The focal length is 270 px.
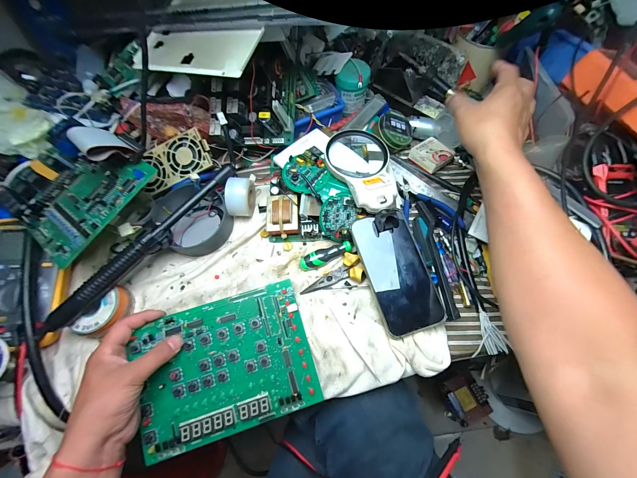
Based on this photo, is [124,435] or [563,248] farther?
[124,435]

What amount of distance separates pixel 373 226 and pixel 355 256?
4.9cm

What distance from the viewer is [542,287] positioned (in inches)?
9.36

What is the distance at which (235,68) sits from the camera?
12.64 inches

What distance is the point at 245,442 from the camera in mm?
886

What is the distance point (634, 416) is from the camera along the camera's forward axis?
16.7 cm

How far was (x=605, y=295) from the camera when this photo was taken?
210mm

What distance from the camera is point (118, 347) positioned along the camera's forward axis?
1.033 feet

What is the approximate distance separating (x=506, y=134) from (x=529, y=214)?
0.329 feet

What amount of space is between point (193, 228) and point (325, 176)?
21.9 cm

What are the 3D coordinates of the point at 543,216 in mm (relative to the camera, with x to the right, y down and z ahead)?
(209, -21, 250)

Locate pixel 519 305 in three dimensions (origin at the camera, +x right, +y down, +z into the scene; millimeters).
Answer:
(186, 62, 249)

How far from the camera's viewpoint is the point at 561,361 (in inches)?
8.37

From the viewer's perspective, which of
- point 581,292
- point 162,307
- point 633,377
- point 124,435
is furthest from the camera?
point 162,307

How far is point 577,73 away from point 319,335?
51.4cm

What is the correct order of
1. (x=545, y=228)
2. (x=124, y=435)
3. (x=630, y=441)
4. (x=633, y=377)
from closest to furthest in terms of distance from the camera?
(x=630, y=441) < (x=633, y=377) < (x=545, y=228) < (x=124, y=435)

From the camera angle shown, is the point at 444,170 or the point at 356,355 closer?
the point at 356,355

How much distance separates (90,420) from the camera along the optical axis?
0.257 m

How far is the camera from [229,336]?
0.350 meters

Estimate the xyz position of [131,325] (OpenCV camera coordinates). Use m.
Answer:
(-0.226, 0.105, 0.327)

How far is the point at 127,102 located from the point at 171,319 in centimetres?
32.4

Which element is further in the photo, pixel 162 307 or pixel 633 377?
pixel 162 307

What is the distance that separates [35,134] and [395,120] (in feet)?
1.895
